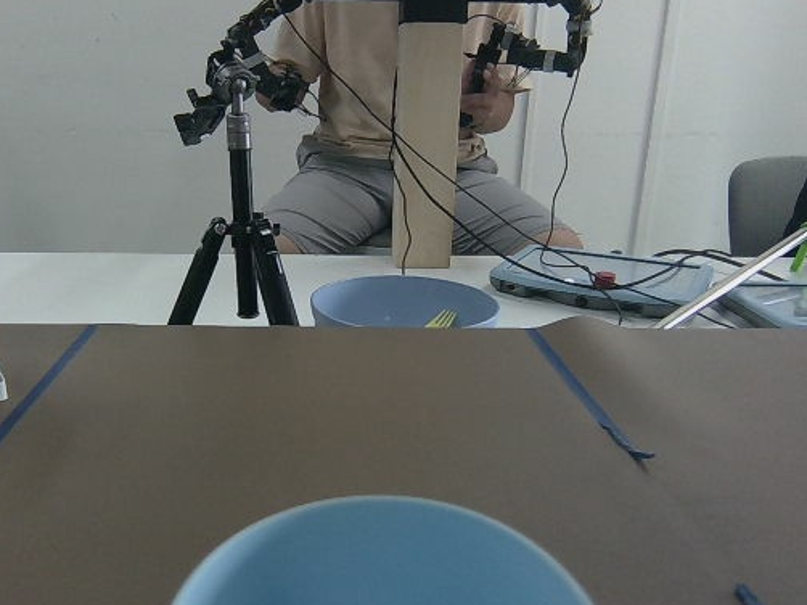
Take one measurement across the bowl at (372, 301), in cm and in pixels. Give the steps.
Actual size ≈ 19.6 cm
Edge pixels: (311, 301), (495, 301)
Size in pixels = 495 - 311 = 184 px
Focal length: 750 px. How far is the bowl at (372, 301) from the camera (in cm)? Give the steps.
Depth = focal length * actual size / size in pixels = 750 * 19.6 / 184 = 79.9 cm
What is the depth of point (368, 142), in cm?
162.0
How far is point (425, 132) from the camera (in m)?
1.202
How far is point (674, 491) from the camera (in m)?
0.424
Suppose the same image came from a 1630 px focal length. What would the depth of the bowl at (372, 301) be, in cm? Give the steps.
Depth = focal length * actual size / size in pixels = 1630 * 19.6 / 184 = 173.6 cm
